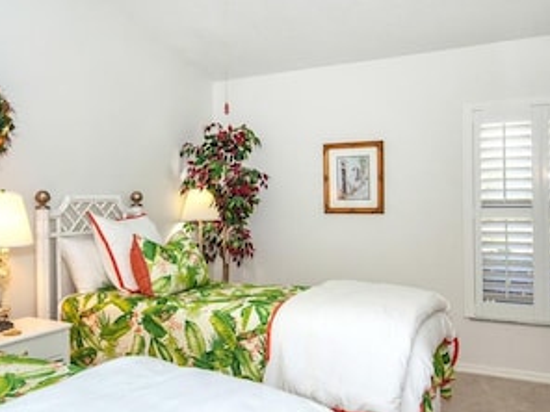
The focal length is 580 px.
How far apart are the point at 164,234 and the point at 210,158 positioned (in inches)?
29.8

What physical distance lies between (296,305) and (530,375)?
2531mm

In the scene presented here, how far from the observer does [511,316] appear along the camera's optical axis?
4.61m

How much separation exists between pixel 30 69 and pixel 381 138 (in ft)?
9.33

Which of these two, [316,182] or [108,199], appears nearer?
[108,199]

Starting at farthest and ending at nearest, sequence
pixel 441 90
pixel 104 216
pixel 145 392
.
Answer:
pixel 441 90, pixel 104 216, pixel 145 392

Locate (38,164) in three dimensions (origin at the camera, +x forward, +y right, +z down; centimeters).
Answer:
(348, -149, -27)

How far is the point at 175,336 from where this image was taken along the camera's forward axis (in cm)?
298

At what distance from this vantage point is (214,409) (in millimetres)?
1389

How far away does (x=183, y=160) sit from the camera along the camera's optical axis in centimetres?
501

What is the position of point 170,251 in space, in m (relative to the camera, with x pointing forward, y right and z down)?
(3.59, -0.67, 0.29)

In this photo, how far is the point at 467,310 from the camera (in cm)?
474

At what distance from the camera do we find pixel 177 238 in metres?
3.87

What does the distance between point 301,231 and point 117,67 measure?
2.13 meters

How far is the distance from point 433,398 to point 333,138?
2721 millimetres

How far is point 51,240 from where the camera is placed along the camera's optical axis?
11.5ft

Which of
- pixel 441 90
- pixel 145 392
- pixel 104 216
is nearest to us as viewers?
pixel 145 392

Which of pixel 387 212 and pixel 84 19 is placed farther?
pixel 387 212

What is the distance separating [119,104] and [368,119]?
207 cm

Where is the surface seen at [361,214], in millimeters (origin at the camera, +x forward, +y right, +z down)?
(5083, 693, 80)

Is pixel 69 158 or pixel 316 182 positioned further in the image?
pixel 316 182

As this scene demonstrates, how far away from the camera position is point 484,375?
466 cm

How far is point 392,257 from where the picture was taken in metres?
4.97
